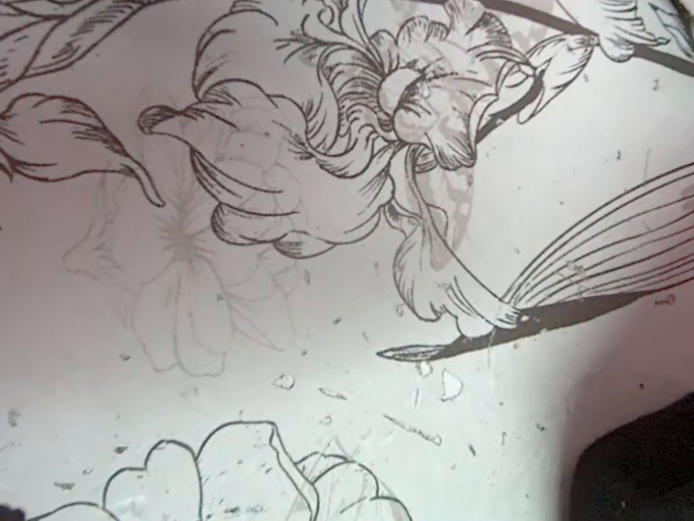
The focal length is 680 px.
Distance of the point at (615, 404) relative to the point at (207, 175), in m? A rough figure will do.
0.14

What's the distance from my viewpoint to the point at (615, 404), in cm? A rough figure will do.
22

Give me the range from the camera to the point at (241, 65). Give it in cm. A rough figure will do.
17

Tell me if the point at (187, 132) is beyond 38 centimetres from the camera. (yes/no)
no

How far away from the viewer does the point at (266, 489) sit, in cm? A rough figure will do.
17

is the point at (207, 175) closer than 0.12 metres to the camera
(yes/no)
no

